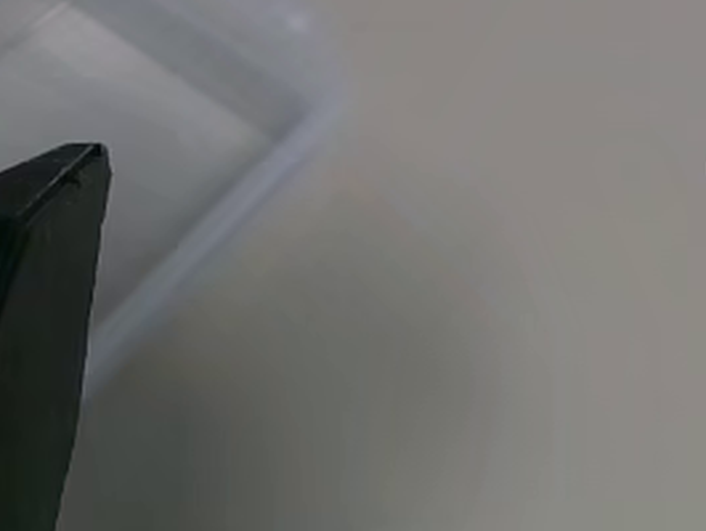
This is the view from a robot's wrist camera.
How far from the camera would you say the spot at pixel (x=75, y=346) is?
=> 11.3 cm
Depth of the spot at pixel (x=587, y=431) from the viewer?
=> 23.8 cm
How far does the spot at pixel (x=662, y=86) lie from the point of view of this shot?
=> 28.5 cm
What distance separates the spot at pixel (x=112, y=492) from the camera?
=> 23.1 cm
Can you tell how much farther the camera is from the spot at pixel (x=664, y=234) than from the spot at pixel (x=41, y=386)?
=> 16.2 cm
34 cm — is the spot at pixel (x=306, y=171) closer than that to the camera?
=> yes
How far apart, point to point, are the spot at pixel (x=75, y=346) and the spot at pixel (x=662, y=86)?
=> 21.5 cm
How far is the spot at pixel (x=41, y=386) away from the spot at pixel (x=112, y=492)?
=> 13.8 cm
